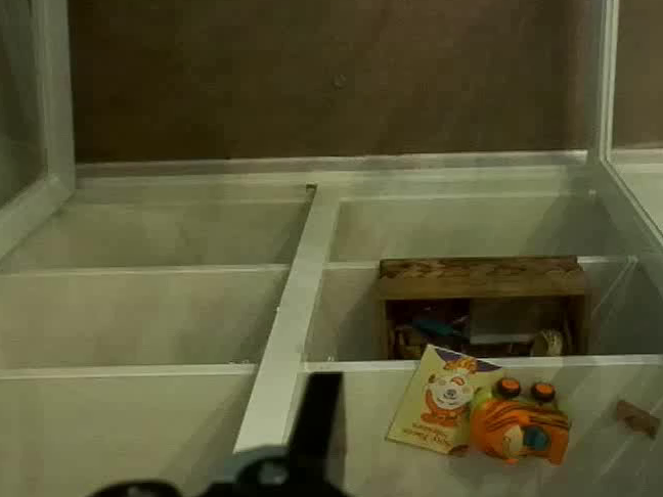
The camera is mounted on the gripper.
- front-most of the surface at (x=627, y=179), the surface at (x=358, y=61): The surface at (x=627, y=179).
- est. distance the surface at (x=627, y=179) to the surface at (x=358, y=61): 1.7 feet.
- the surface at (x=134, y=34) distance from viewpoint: 4.7 feet.
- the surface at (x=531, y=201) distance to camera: 4.4 feet.
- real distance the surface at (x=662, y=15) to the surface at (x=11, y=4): 3.5 feet.
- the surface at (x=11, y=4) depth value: 4.2 feet.
